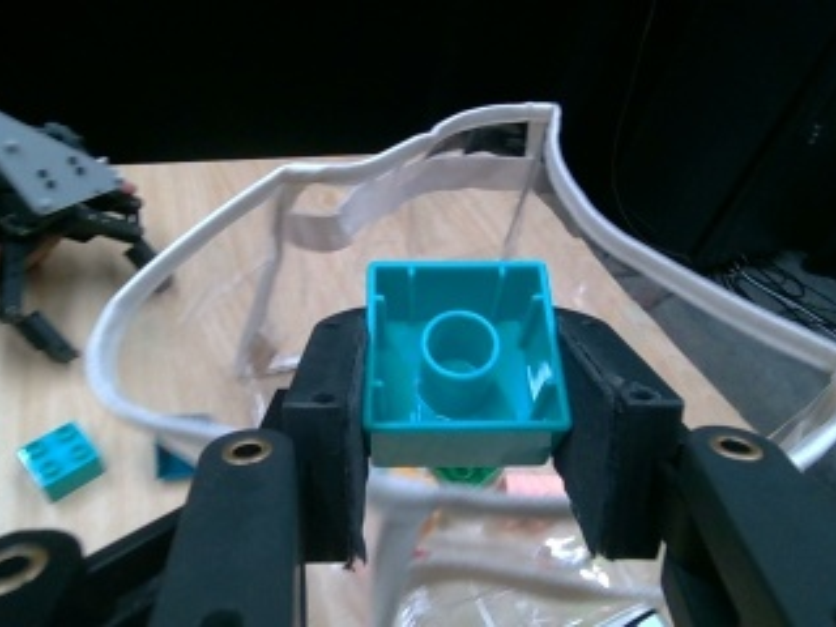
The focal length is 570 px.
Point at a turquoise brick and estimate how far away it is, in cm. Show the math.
Location: (61, 463)
Edges: (45, 433), (77, 487)
Size in pixels = sqrt((77 - 45)^2 + (487 - 433)^2) = 63 px
Actual size: about 3.7 cm
Distance from the camera = focal length * actual size / size in pixels = 570 * 3.7 / 63 = 33.5 cm
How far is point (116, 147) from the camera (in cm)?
105.8
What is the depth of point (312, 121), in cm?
122.1
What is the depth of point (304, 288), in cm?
48.2
